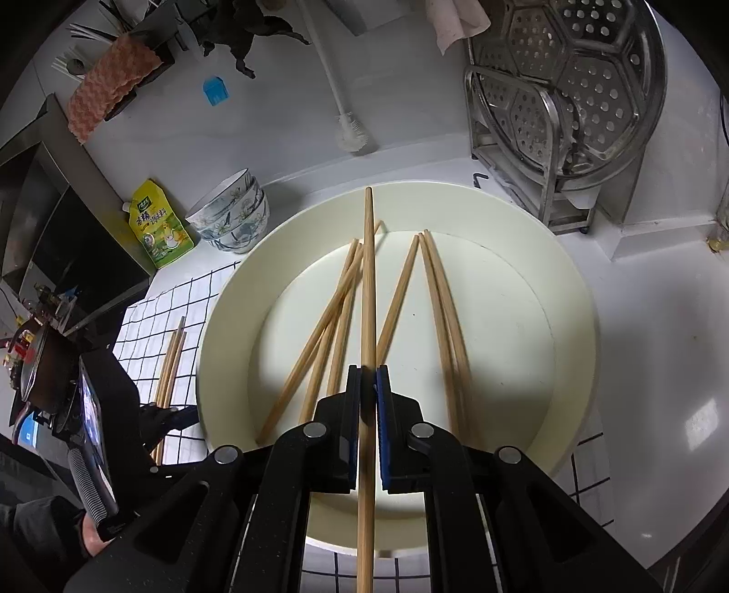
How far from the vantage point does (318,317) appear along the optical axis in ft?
0.837

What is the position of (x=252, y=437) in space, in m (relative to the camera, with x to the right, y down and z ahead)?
(-0.091, 0.101, 0.196)

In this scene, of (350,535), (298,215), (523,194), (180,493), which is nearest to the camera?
(180,493)

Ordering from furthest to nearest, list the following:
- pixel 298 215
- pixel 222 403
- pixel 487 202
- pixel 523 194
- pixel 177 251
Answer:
1. pixel 177 251
2. pixel 523 194
3. pixel 298 215
4. pixel 487 202
5. pixel 222 403

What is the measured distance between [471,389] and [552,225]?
0.698ft

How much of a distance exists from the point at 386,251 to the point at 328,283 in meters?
0.066

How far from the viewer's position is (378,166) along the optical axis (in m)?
0.412

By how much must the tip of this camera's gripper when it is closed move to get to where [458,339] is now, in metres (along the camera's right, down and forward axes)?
(0.068, -0.015, 0.073)

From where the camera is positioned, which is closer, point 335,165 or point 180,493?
point 180,493

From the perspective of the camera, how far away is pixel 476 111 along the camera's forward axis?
310mm

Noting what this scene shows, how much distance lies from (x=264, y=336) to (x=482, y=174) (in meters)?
0.366

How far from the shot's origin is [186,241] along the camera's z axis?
46.2 centimetres

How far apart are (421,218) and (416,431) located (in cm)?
23.4

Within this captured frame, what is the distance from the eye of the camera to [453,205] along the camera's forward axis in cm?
23.9

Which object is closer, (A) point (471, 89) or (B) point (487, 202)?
(B) point (487, 202)

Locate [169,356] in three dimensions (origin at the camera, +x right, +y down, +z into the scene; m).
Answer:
(-0.275, 0.064, 0.318)

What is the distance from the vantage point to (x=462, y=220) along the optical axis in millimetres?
246

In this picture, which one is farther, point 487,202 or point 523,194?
point 523,194

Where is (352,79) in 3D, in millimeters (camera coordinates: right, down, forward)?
(-19, -329, 297)

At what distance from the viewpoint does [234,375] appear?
0.729 ft

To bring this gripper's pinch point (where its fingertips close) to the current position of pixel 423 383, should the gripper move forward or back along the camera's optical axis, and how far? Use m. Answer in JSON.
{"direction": "forward", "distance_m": 0.067}

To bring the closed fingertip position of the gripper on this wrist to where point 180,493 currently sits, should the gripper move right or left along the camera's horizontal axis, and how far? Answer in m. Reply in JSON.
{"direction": "left", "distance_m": 0.047}

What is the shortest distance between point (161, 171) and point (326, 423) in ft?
1.791

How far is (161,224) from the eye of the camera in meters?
0.431

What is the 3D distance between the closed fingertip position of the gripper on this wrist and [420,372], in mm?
83

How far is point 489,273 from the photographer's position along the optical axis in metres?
0.232

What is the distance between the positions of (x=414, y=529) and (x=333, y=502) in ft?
0.210
